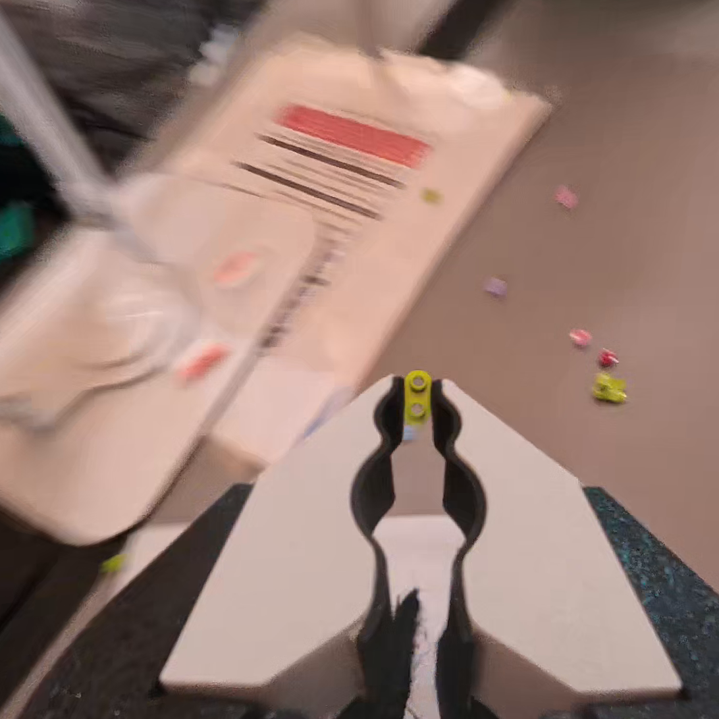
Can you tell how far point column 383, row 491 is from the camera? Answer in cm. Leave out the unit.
10.2
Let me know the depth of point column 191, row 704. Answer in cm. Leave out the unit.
5.9
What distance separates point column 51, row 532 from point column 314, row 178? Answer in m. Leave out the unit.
0.256
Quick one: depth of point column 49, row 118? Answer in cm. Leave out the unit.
31.4
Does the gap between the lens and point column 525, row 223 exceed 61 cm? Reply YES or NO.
NO
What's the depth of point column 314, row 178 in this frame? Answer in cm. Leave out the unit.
36.8
